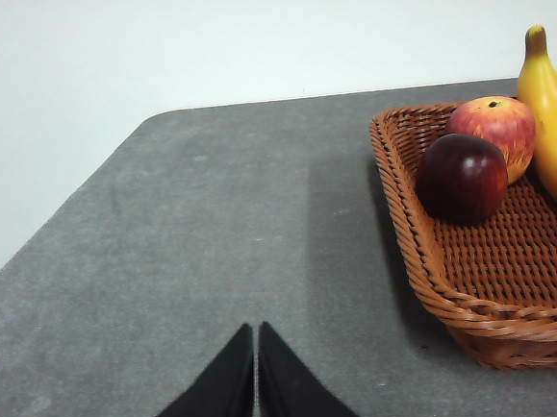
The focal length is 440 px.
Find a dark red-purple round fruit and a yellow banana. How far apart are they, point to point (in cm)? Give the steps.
Dark red-purple round fruit: pixel (462, 177), depth: about 31.4 cm
Yellow banana: pixel (539, 76), depth: about 36.7 cm
Offset in the image plane: about 12.8 cm
Depth offset = 36.7 - 31.4 = 5.3 cm
Total distance = sqrt(offset in the image plane^2 + depth offset^2) = sqrt(12.8^2 + 5.3^2) = 13.9 cm
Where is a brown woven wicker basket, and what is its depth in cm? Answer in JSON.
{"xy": [485, 278], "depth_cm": 28.9}
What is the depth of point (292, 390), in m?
0.085
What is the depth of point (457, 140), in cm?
32.5
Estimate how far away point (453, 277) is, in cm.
29.4
